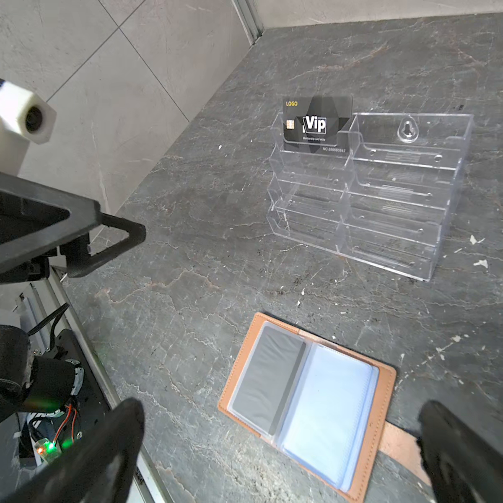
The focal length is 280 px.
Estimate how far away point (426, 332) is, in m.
0.26
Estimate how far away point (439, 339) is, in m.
0.25
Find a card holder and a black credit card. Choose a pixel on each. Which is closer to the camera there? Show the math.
Card holder: pixel (306, 392), depth ≈ 27.0 cm
Black credit card: pixel (317, 116), depth ≈ 30.3 cm
Compare the depths: 27.0 < 30.3
Closer: card holder
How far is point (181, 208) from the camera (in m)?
0.50
